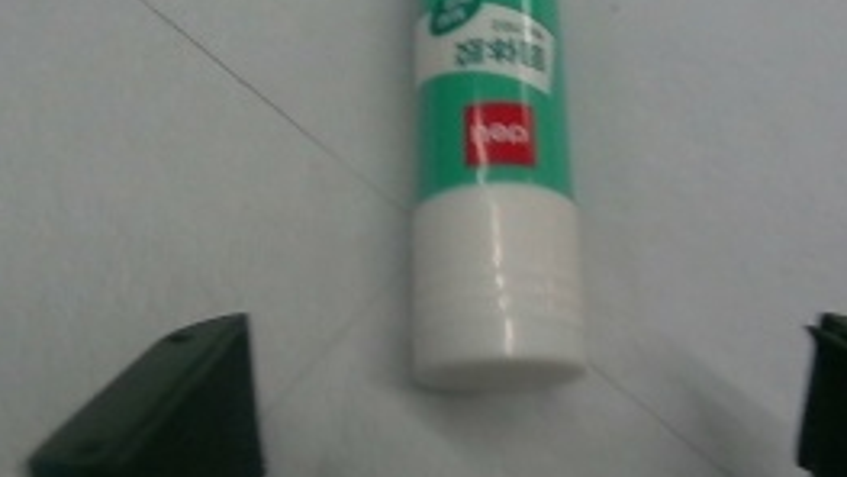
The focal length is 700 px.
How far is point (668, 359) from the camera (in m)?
0.120
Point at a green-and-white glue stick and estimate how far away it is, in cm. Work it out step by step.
Location: (497, 265)
Endpoints: (423, 157), (568, 157)
Apparent size = 568 - 423 = 145 px
Physical size ≈ 2.2 cm
Depth = focal length · physical size / apparent size = 700 · 2.2 / 145 = 10.6 cm
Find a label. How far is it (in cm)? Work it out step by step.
Location: (487, 46)
Endpoints: (416, 63), (561, 59)
Apparent size = √((561 - 416)² + (63 - 59)²) = 145 px
Physical size ≈ 2.3 cm
Depth = focal length · physical size / apparent size = 700 · 2.3 / 145 = 11.1 cm
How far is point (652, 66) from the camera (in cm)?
13.6
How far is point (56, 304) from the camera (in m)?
0.120
